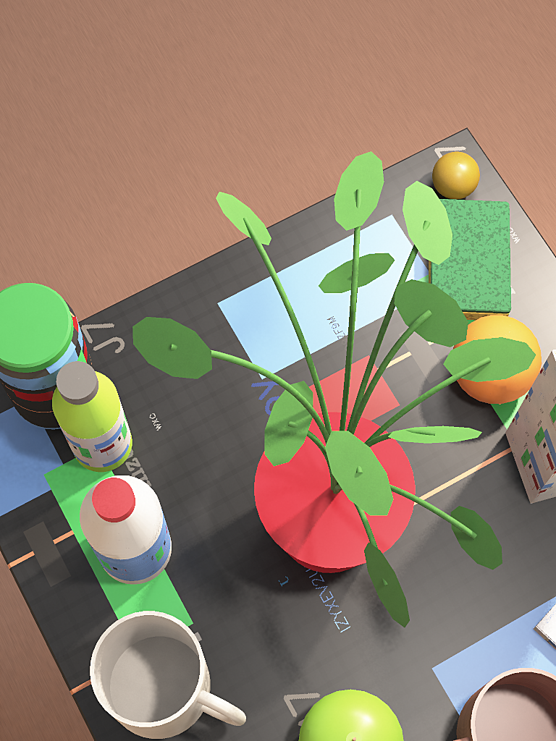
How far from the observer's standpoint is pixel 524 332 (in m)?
1.108

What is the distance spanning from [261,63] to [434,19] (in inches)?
12.04

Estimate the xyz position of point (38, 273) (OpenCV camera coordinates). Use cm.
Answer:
(-37.8, -15.2, 209.9)

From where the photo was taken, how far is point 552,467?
1030mm

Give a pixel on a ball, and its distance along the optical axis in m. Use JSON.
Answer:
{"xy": [455, 175], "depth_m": 1.183}

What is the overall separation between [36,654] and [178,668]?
0.884 m

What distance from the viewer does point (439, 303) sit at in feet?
2.522

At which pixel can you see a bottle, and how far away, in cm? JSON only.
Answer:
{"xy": [91, 417], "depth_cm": 101.2}

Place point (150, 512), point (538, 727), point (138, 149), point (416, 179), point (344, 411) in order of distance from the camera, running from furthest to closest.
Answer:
point (138, 149) > point (416, 179) > point (538, 727) > point (150, 512) > point (344, 411)

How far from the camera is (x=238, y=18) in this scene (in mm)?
2262

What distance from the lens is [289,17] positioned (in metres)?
2.264

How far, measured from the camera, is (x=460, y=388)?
3.798ft

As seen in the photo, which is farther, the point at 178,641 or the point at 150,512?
the point at 178,641

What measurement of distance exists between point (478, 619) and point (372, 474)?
326 mm

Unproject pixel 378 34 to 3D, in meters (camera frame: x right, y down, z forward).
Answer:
(0.171, -0.569, 2.253)

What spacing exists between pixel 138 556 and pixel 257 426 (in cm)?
18.8

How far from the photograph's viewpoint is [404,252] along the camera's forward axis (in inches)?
47.31

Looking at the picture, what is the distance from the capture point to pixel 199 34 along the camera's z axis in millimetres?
2251
